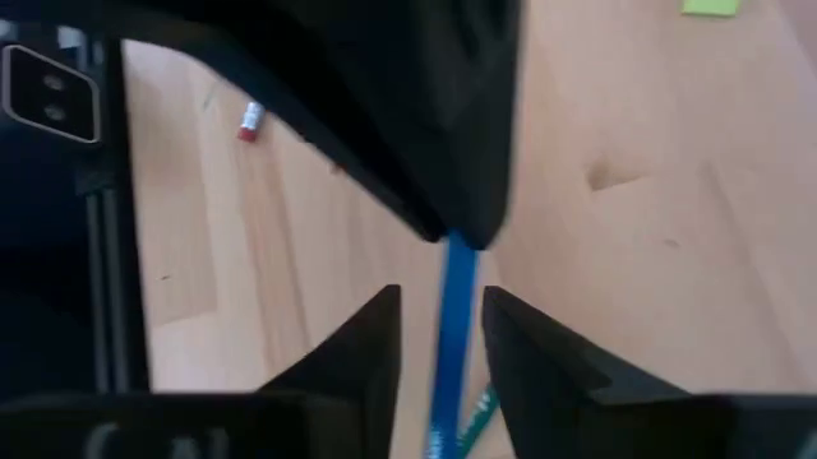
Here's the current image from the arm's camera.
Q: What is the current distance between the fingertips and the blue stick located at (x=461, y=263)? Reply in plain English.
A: The distance from the fingertips to the blue stick located at (x=461, y=263) is 0.022m.
